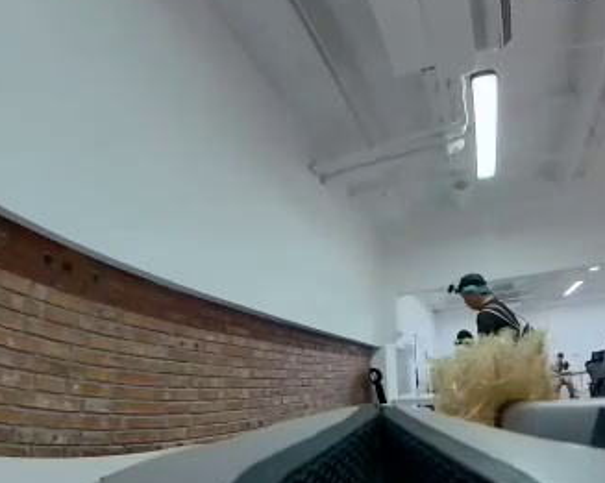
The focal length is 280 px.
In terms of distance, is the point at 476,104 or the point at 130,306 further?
the point at 476,104

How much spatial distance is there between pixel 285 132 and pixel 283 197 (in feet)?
1.894

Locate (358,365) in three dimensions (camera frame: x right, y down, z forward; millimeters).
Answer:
(582, 1397, 2903)

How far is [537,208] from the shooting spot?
2851mm

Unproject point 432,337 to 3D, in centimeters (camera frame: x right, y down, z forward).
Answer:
(230.8, 176.1, 449.3)

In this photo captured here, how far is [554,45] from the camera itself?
1.497 meters

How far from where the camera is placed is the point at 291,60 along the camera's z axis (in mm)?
1970

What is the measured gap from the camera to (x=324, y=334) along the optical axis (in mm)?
2246

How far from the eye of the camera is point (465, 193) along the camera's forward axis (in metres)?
3.043

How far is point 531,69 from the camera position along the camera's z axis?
1772 mm

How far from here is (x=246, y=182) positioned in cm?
174.2

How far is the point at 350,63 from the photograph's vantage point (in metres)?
2.111

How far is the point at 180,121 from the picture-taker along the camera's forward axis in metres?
1.368

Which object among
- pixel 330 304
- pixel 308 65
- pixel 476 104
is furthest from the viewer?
pixel 330 304

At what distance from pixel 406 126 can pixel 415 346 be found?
131.06 inches

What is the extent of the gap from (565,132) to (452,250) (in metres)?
2.058

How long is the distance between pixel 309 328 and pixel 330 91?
190.2 cm

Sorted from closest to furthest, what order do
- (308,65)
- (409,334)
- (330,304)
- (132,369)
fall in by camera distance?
(132,369), (308,65), (330,304), (409,334)

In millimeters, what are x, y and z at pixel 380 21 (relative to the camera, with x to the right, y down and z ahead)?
(354, -1221, 1300)

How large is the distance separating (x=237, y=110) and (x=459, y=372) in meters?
1.943

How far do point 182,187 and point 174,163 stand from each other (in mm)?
117

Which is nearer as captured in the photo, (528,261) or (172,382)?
(172,382)

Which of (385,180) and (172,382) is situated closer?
(172,382)
